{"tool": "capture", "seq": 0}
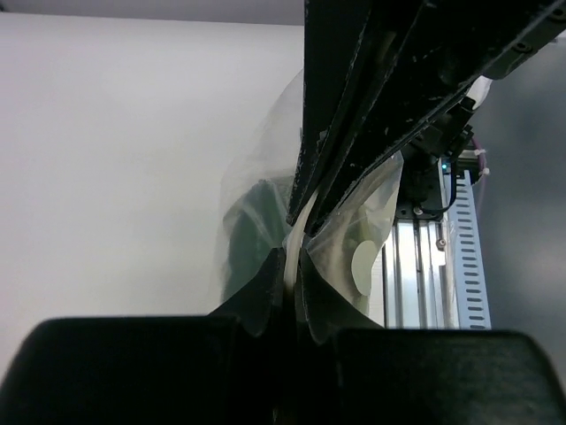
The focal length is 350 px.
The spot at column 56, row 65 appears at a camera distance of 0.576 m.
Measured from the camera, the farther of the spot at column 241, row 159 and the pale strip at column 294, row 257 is the spot at column 241, row 159.
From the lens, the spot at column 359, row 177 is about 0.105 m away.
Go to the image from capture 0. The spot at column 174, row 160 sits 0.511 m from the camera.
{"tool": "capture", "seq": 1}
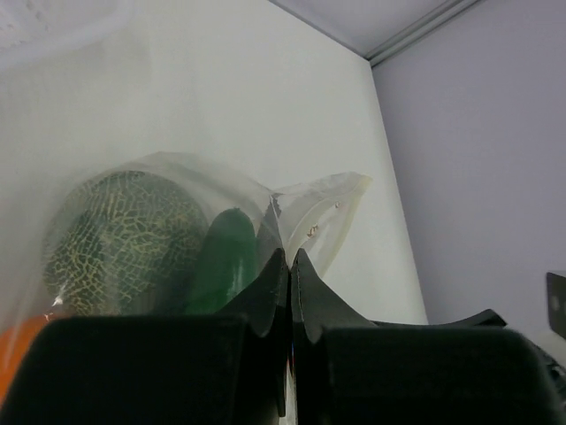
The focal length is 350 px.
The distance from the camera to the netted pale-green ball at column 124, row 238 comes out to 0.242 m.
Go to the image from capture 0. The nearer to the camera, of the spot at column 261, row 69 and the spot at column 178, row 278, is the spot at column 178, row 278.
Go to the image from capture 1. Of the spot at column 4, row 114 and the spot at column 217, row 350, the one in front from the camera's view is the spot at column 217, row 350.
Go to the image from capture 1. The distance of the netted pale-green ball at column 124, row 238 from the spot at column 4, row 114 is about 0.159 m.
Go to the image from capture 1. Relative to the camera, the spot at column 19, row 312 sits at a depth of 0.256 m.
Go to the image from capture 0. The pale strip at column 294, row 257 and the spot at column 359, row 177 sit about 0.039 m from each other.
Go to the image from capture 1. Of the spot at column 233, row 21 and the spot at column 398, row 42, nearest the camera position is the spot at column 233, row 21.
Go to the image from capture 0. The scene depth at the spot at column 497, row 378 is 0.030 m.
